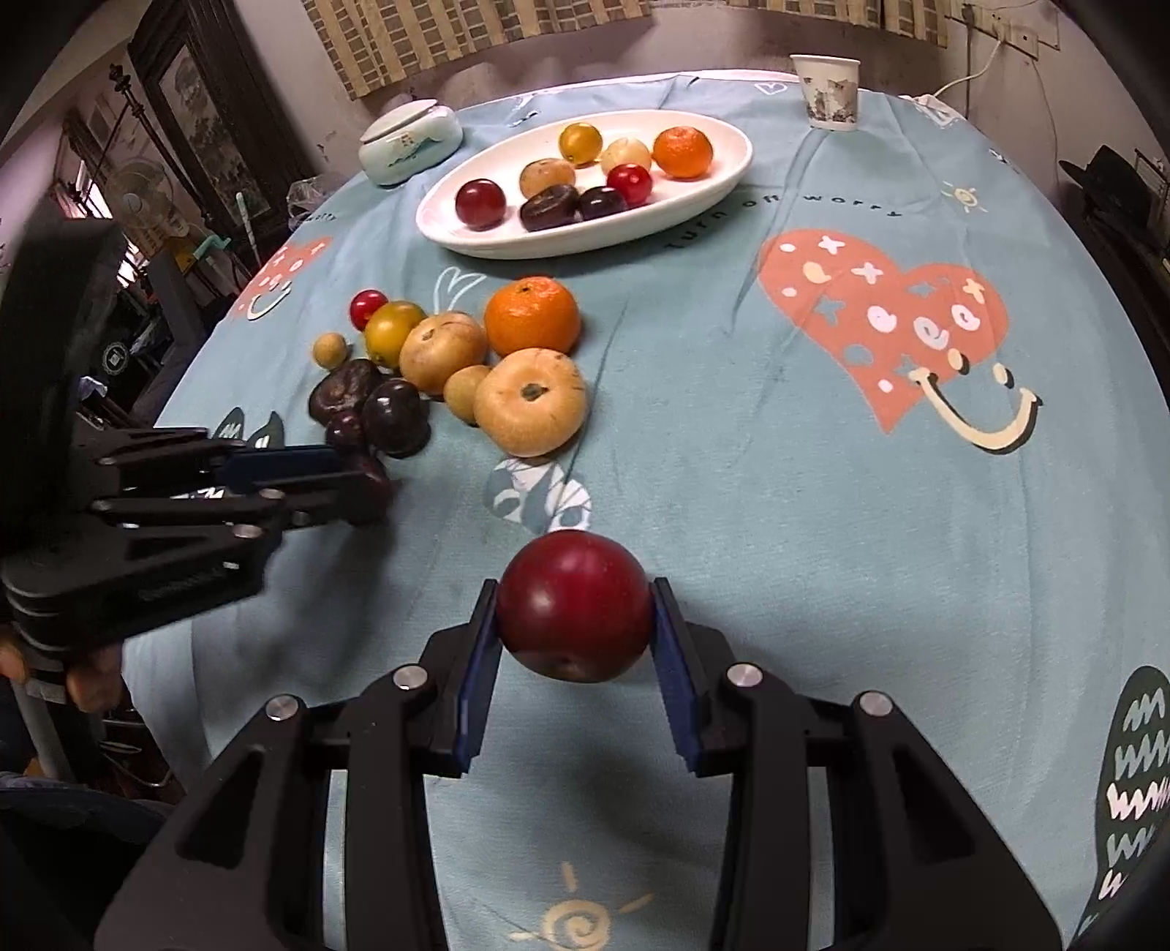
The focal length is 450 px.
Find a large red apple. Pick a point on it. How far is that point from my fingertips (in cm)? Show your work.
Where the fingertips would meet: pixel (583, 601), depth ≈ 12.9 cm
Large red apple: pixel (575, 606), depth ≈ 9.7 cm
Forward = object depth - fingertip depth = 9.7 - 12.9 = -3.2 cm
Right of the fingertips ≈ -0.2 cm
Down from the fingertips ≈ -0.8 cm
Straight-line distance = √(forward² + right² + down²) = √((-3.2)² + (-0.2)² + (-0.8)²) = 3.3 cm
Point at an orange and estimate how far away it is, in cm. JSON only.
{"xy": [530, 312], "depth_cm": 18.8}
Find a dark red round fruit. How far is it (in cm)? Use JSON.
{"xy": [481, 206], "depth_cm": 26.7}
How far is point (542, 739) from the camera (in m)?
0.13
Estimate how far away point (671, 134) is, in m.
0.24
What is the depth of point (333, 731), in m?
0.06
